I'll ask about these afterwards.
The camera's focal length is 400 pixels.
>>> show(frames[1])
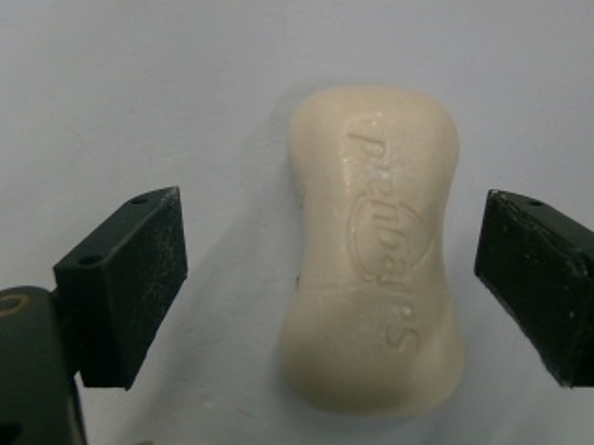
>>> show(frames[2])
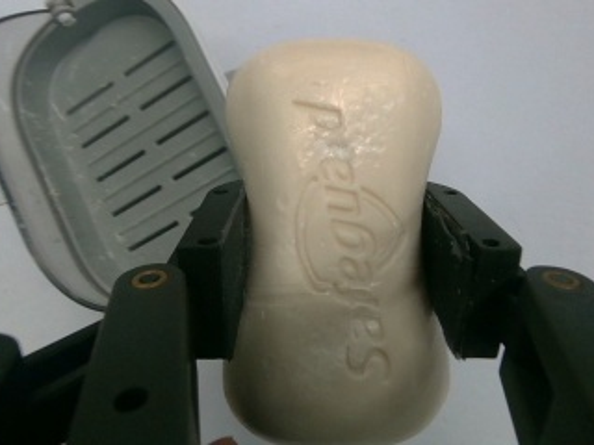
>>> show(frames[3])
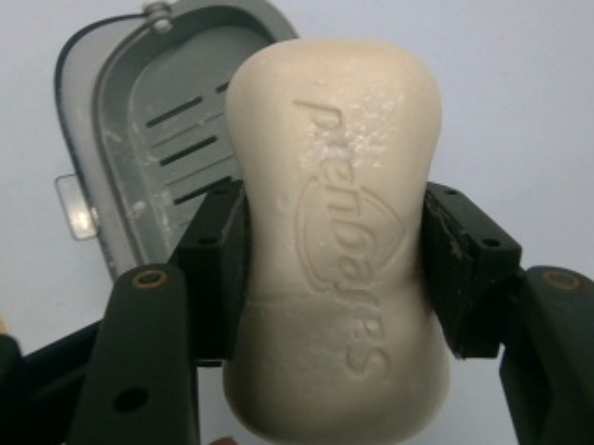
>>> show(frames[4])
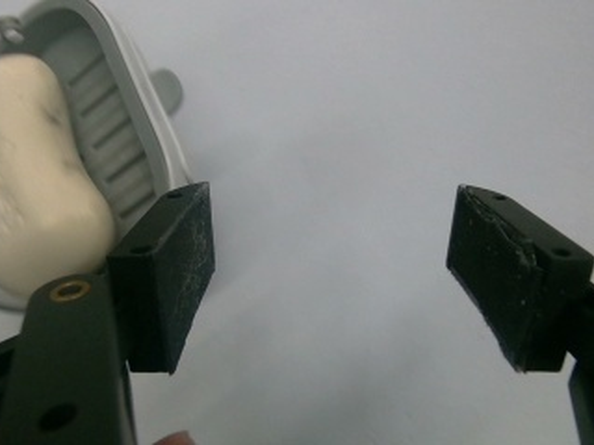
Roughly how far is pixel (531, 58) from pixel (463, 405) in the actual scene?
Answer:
20 centimeters.
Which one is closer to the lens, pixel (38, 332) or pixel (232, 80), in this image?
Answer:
Pixel (38, 332).
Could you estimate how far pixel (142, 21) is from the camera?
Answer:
22 centimeters.
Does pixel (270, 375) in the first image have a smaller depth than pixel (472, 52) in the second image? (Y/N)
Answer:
Y.
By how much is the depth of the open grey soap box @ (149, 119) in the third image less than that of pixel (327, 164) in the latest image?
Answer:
5 centimeters.
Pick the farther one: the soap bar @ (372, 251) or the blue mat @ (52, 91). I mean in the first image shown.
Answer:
The blue mat.
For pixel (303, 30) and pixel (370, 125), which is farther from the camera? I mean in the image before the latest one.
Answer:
Pixel (303, 30).
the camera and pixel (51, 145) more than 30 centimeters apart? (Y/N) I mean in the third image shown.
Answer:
N.
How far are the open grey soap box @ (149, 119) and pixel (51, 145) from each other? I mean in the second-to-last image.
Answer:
6 centimeters.
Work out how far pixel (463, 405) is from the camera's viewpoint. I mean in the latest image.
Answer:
18 centimeters.
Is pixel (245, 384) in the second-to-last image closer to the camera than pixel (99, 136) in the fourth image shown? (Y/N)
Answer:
Y.
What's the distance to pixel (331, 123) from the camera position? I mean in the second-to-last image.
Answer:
8 centimeters.
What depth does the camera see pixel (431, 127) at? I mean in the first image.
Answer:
11 centimeters.
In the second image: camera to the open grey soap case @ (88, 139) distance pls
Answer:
17 centimeters.
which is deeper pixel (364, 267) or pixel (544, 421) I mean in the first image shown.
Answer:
Pixel (544, 421).
